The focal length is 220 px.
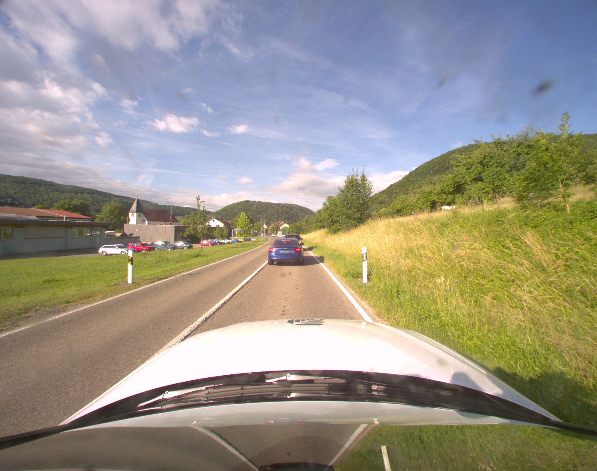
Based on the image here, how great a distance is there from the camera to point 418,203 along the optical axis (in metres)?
37.0

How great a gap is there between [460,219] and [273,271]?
880 cm

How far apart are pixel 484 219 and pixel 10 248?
5198cm

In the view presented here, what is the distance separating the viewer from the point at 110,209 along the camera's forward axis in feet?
239

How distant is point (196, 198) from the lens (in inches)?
1110

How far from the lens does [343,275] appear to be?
7.73 m

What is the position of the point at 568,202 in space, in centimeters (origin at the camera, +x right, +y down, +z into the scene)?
(833, -99, 699)

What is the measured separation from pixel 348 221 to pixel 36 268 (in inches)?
1099

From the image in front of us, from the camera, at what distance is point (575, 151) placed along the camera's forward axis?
6378 mm

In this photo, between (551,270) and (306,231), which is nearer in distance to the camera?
(551,270)

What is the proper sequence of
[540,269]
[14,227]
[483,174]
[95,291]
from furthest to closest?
[14,227]
[483,174]
[95,291]
[540,269]

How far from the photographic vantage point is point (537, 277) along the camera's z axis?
4.07m

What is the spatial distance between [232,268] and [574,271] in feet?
34.3

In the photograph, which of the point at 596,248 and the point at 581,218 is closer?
the point at 596,248

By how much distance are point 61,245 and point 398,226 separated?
50.9 meters

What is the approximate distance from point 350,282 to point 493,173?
22569 millimetres

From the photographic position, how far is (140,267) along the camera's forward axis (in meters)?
14.9

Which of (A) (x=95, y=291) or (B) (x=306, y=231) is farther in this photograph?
(B) (x=306, y=231)

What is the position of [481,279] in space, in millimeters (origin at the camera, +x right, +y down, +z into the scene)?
(4024, 995, 5020)

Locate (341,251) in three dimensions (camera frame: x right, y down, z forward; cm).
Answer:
(281, 120, 1596)

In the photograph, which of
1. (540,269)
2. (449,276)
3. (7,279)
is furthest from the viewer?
(7,279)

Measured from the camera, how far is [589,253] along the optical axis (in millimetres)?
4482

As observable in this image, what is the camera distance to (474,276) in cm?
507
